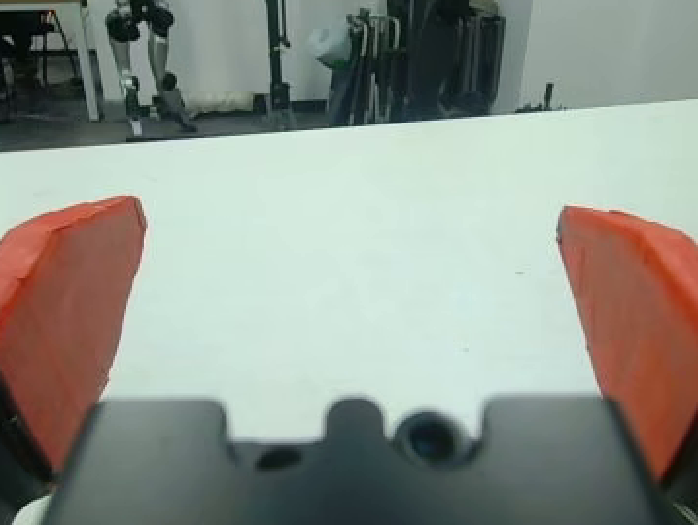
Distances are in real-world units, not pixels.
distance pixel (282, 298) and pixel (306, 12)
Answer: Approximately 3310 mm.
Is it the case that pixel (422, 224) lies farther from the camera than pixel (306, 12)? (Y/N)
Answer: N.
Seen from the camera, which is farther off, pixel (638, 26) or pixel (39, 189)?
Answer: Pixel (638, 26).
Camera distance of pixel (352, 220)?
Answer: Approximately 456 mm.
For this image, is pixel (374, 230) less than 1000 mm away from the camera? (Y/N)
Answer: Y.
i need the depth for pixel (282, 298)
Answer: Approximately 353 mm.
